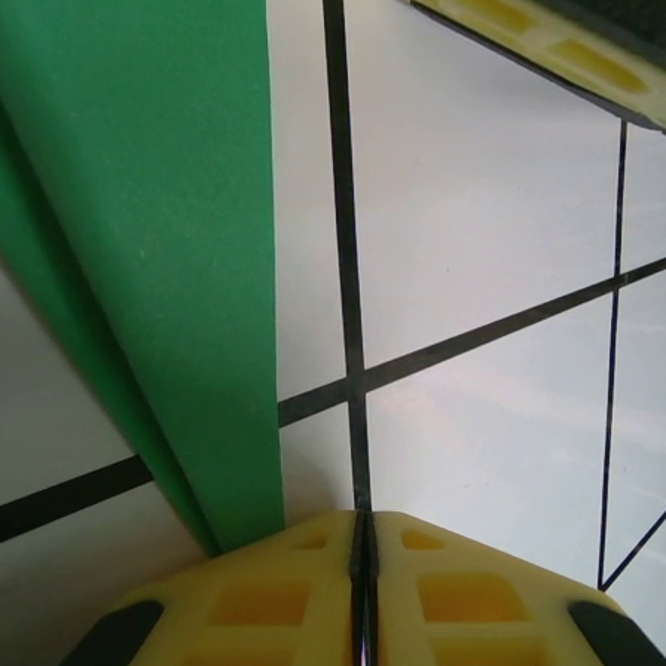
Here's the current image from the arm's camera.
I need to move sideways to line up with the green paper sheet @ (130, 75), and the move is 0.025 m to the left.
